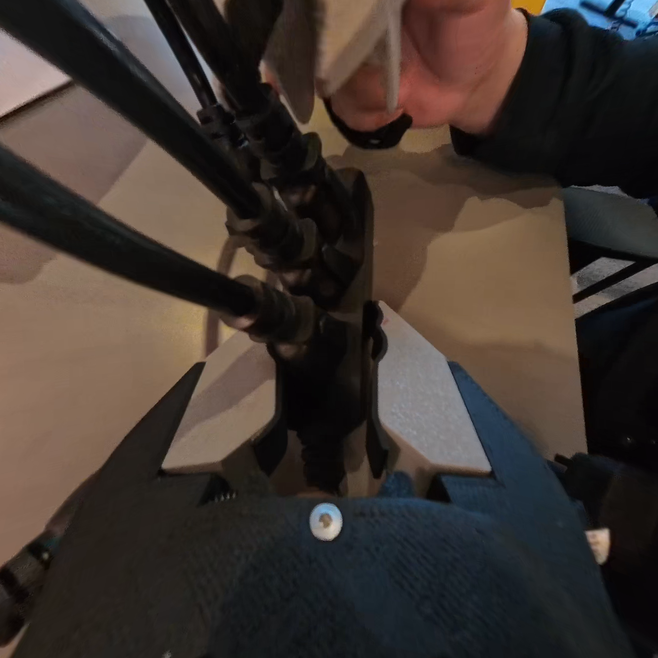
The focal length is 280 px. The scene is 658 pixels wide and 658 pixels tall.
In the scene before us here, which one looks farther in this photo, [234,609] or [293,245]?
[293,245]

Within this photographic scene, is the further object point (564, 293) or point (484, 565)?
point (564, 293)

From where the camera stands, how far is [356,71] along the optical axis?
140mm

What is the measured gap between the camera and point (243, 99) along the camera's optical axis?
7.0 centimetres

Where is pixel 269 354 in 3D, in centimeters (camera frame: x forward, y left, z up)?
(9.6, 2.1, -0.9)

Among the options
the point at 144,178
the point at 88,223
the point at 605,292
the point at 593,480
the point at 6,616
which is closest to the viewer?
the point at 88,223

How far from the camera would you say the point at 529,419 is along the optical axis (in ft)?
0.560

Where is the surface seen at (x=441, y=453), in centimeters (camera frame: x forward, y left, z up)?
(6.5, -2.7, -2.9)

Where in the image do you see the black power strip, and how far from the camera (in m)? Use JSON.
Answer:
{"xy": [356, 249], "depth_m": 0.115}

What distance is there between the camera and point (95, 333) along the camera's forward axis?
0.147 metres

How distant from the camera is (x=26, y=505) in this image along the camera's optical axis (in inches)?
4.65

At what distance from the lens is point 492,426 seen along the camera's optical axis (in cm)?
7.2

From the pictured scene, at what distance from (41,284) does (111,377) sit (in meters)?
0.069

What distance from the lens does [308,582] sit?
4.3 cm

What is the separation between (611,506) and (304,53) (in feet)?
0.781

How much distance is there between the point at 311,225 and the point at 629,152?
0.274 metres

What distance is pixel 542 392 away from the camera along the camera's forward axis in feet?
0.587

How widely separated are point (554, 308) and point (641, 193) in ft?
0.485
